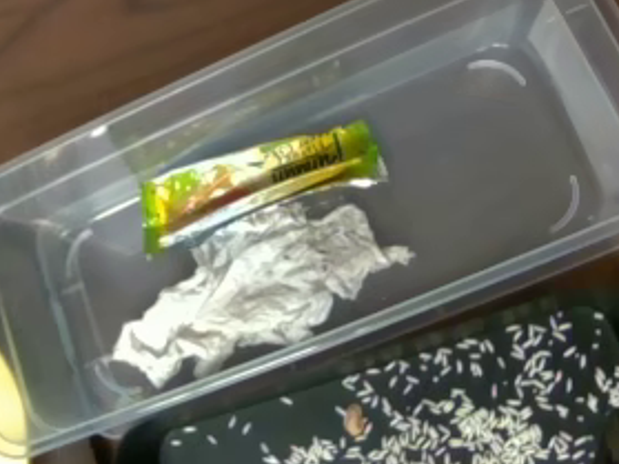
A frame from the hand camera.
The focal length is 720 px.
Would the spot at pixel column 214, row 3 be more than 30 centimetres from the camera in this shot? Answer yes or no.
Yes
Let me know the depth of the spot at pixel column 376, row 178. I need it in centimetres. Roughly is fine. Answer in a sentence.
The spot at pixel column 376, row 178 has a depth from the camera of 39 centimetres.
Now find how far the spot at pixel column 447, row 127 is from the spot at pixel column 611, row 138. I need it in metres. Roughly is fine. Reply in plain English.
Straight-line distance, the spot at pixel column 611, row 138 to the spot at pixel column 447, row 127: 0.09 metres.
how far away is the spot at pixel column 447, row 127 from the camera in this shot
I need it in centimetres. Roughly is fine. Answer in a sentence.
The range from the camera to the spot at pixel column 447, row 127 is 40 centimetres.
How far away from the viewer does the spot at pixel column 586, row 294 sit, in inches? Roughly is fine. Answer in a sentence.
Along the camera's viewing axis, the spot at pixel column 586, row 294 is 15 inches out.
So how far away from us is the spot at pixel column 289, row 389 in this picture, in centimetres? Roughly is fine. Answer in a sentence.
The camera is separated from the spot at pixel column 289, row 389 by 40 centimetres.
